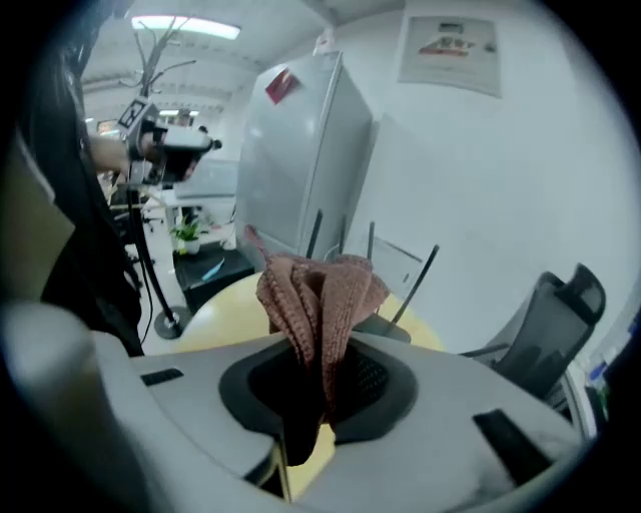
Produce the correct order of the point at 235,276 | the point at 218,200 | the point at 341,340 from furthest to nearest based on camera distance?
1. the point at 218,200
2. the point at 235,276
3. the point at 341,340

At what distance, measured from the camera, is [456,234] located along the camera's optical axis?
0.466 metres

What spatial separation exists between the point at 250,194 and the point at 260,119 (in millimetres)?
379

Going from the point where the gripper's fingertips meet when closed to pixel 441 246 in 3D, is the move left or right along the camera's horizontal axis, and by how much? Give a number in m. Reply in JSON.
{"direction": "right", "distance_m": 0.489}

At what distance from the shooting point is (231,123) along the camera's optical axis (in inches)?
77.62

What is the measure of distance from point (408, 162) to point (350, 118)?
337 mm

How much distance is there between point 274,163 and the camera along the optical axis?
57.9cm

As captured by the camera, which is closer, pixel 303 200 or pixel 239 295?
pixel 239 295

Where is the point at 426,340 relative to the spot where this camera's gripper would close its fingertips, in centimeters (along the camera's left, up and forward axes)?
(-28.9, -18.0, 21.9)

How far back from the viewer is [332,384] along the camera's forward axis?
0.243 feet

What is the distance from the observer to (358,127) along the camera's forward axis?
0.636 meters

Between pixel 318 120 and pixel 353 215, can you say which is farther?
pixel 353 215

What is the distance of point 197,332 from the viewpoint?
20.7 cm

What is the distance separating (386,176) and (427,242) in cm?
34.1

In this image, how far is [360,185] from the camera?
0.774 metres

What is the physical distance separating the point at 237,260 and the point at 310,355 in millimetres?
900

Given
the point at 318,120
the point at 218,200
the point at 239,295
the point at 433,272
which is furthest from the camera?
the point at 218,200

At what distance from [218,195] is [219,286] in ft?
2.198

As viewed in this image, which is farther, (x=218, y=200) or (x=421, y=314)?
(x=218, y=200)

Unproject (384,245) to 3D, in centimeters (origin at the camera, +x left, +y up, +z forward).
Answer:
(-29.7, 3.7, 68.3)

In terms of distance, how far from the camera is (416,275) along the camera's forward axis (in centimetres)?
59.9

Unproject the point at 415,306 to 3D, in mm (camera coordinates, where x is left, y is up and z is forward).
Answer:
(-442, -247, 624)

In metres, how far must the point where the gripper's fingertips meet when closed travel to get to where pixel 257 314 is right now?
0.244

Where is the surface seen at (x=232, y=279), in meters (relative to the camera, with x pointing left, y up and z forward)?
(0.463, -0.133, 0.721)

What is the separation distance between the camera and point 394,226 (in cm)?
63.4

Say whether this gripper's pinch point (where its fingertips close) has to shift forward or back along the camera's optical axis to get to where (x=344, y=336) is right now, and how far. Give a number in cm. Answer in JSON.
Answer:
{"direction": "back", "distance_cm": 2.6}

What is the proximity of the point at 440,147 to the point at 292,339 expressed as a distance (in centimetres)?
75.0
